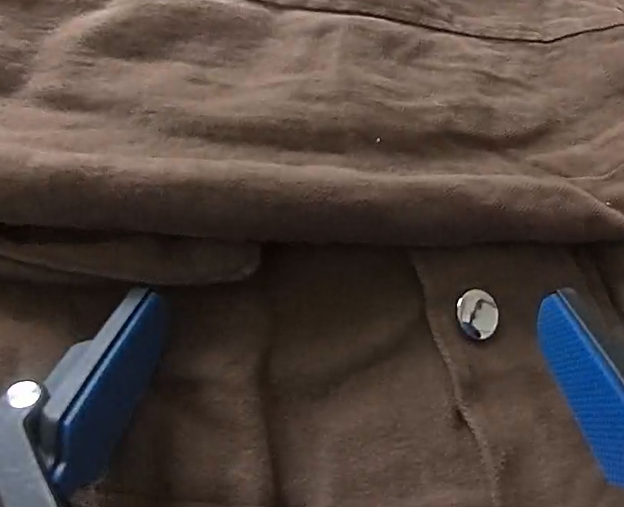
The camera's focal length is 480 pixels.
the surface at (x=489, y=490) observed depth (metres) = 0.109
the surface at (x=604, y=144) observed depth (metres) = 0.157
the surface at (x=451, y=403) observed depth (metres) = 0.123
the surface at (x=166, y=453) observed depth (metres) = 0.107
the surface at (x=422, y=432) observed depth (metres) = 0.119
the surface at (x=386, y=49) observed depth (metres) = 0.172
the surface at (x=511, y=329) distance to camera (metres) = 0.133
